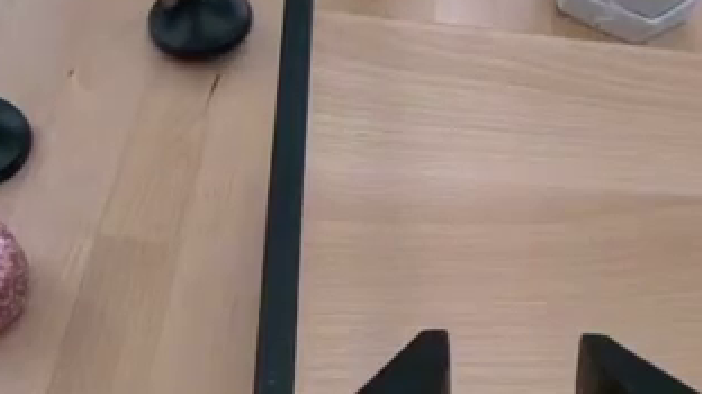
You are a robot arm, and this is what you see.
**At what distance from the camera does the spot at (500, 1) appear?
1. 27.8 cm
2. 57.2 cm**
2.

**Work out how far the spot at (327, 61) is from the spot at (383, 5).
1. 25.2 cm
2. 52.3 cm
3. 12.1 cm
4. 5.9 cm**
1.

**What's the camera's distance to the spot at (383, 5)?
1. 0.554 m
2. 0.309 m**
1.

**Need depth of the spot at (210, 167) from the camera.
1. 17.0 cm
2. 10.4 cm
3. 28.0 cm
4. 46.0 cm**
4.

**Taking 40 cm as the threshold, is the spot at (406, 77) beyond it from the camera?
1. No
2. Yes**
1.

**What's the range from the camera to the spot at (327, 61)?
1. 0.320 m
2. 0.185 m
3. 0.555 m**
1.

